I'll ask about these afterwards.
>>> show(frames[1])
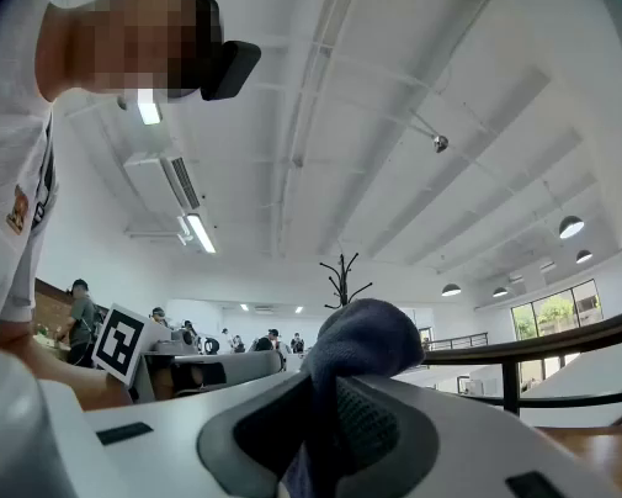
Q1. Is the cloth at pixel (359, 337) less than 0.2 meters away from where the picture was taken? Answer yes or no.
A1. Yes

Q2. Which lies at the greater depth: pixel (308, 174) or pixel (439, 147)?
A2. The more distant is pixel (308, 174).

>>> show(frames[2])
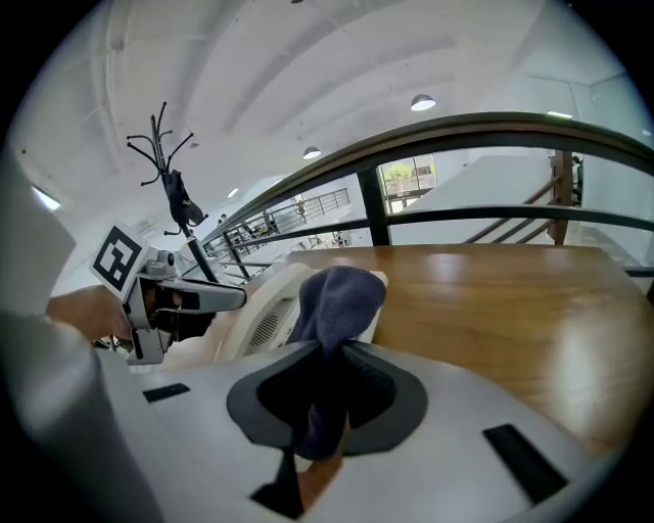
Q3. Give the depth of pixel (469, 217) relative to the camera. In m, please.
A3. Approximately 0.30 meters.

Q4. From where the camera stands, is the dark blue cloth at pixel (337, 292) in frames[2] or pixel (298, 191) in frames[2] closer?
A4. The dark blue cloth at pixel (337, 292) in frames[2].

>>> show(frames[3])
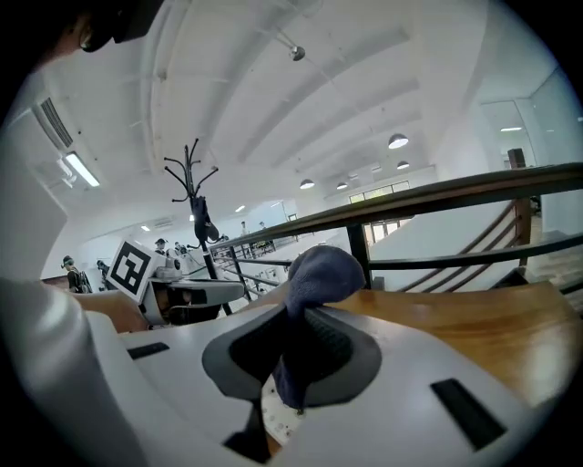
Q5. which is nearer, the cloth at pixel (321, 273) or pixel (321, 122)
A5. Closer: the cloth at pixel (321, 273)

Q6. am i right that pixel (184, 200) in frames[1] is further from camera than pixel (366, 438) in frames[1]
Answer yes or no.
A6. Yes

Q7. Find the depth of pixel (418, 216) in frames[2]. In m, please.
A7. Roughly 0.39 meters from the viewpoint.

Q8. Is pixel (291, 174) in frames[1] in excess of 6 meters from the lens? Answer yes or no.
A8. No

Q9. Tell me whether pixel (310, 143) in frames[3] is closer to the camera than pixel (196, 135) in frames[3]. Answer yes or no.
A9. No

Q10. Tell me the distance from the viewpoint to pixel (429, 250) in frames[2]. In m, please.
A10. That's 0.32 meters.

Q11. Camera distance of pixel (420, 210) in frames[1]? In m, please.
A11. 4.02 meters from the camera.

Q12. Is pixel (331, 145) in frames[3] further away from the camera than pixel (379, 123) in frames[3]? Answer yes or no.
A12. Yes

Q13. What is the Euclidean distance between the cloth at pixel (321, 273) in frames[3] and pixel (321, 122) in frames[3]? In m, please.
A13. That's roughly 5.30 meters.

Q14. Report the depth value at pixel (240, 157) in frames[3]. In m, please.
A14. Estimated at 4.42 meters.

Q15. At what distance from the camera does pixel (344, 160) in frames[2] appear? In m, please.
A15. It's roughly 0.39 meters from the lens.

